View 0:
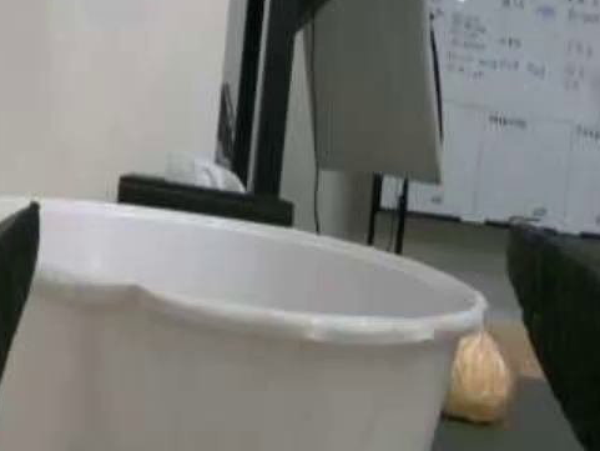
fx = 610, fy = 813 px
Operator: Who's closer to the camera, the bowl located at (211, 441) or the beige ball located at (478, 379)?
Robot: The bowl.
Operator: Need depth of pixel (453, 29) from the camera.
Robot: 294.1cm.
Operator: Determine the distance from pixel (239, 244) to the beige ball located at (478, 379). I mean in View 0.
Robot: 19.0cm.
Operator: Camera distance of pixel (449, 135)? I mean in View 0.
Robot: 298.4cm.
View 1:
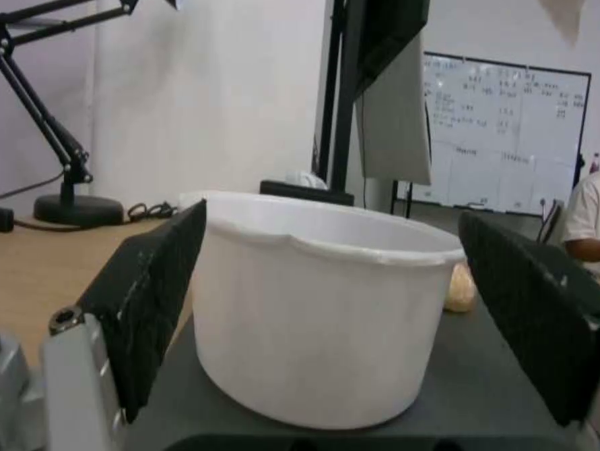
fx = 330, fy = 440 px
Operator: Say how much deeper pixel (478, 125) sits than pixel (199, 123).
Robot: 199.8cm.
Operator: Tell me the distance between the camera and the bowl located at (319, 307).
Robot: 18.8cm.
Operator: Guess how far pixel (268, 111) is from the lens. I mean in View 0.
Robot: 94.0cm.
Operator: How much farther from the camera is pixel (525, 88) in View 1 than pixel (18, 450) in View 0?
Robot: 256.0cm.
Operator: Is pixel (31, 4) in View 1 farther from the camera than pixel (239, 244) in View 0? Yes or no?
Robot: Yes.
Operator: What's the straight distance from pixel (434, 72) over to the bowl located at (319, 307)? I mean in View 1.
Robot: 296.2cm.
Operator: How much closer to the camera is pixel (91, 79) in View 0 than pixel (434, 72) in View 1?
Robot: 196.6cm.
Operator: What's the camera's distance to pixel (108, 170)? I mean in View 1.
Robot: 80.5cm.
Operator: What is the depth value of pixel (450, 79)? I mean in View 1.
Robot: 274.4cm.
